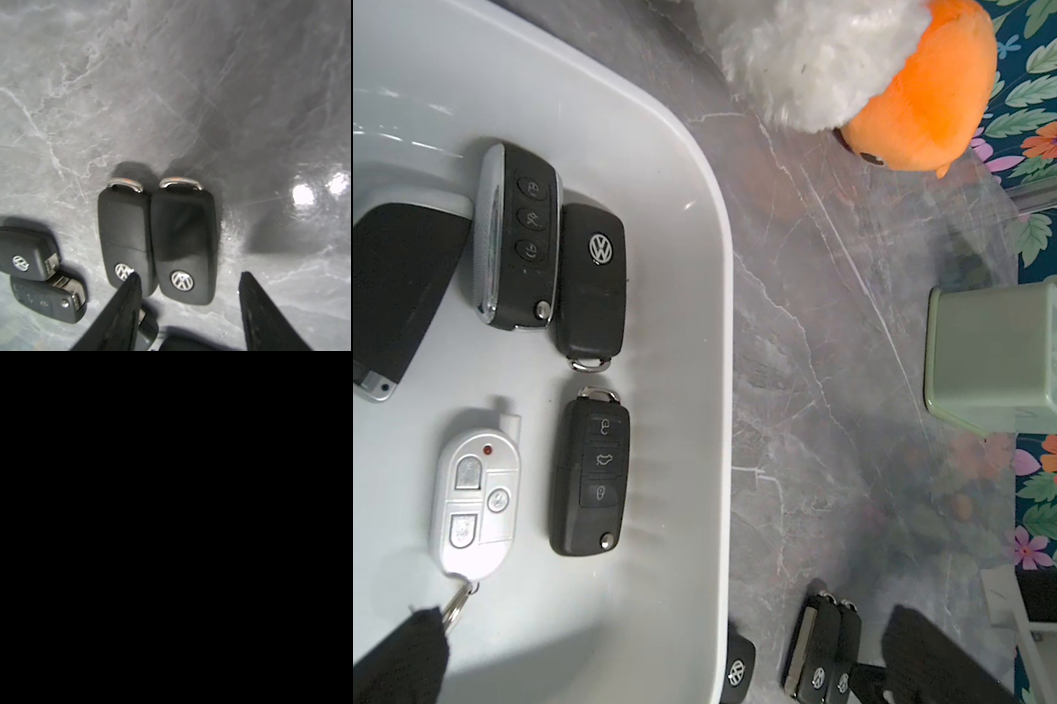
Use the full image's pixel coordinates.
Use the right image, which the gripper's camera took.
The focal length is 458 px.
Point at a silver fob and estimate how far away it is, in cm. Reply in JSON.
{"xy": [475, 500], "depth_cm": 17.4}
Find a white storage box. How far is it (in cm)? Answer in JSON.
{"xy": [396, 68], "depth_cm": 13.4}
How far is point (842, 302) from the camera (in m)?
0.371
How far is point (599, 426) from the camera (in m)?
0.200
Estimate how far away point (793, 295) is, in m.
0.329
